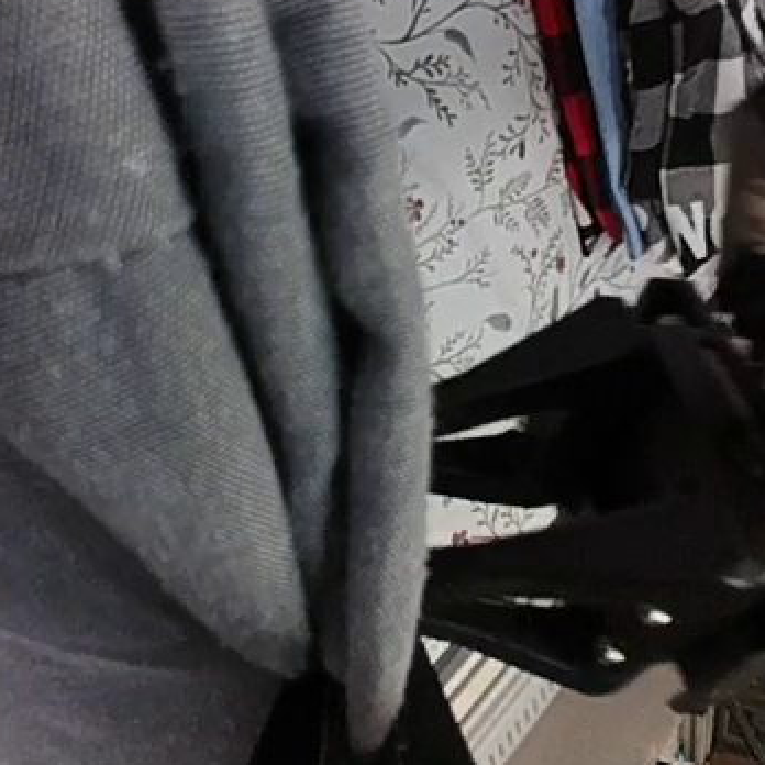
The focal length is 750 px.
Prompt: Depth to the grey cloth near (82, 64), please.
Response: ~5.2 cm

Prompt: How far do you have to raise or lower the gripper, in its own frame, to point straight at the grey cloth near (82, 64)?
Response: 7.9 cm up

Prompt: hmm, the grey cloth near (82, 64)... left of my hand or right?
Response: left

